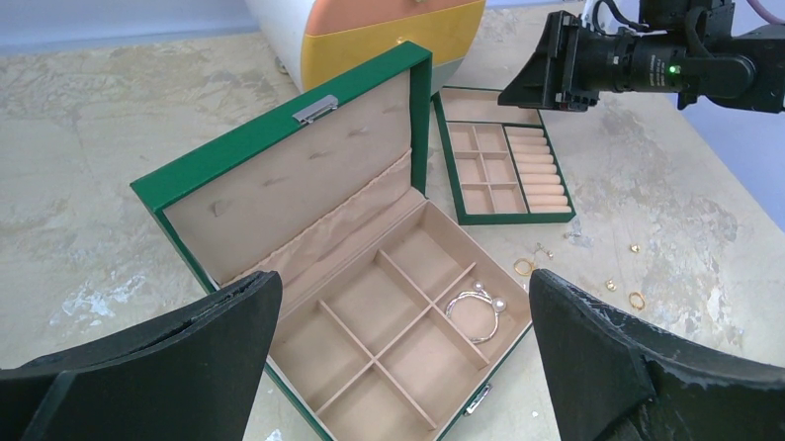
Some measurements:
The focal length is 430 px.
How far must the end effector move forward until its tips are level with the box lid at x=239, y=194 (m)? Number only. 0.115
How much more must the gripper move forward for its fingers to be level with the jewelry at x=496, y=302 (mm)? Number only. 162
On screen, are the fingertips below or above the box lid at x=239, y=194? below
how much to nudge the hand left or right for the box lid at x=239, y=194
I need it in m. left 0.116
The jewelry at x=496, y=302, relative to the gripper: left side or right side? right
